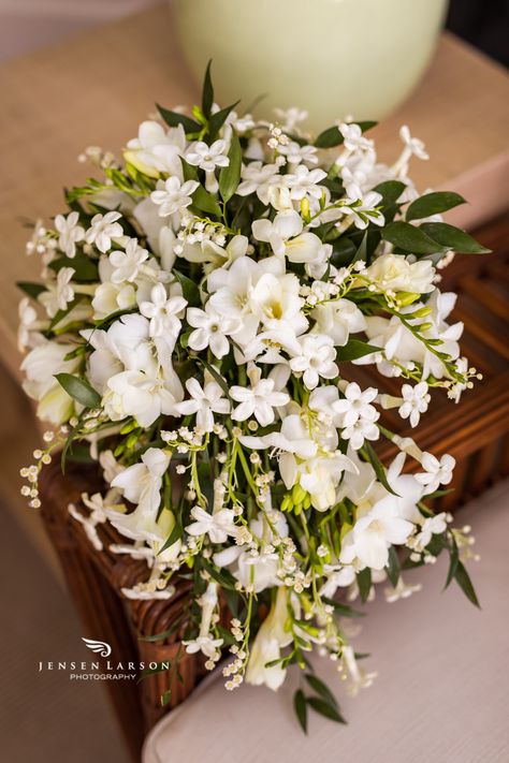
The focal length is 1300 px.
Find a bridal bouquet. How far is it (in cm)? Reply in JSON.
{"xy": [250, 375], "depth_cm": 71.7}
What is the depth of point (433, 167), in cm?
102.2
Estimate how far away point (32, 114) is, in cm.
112.1
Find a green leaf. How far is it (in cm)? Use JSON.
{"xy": [453, 238], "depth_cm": 75.5}
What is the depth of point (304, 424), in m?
0.714
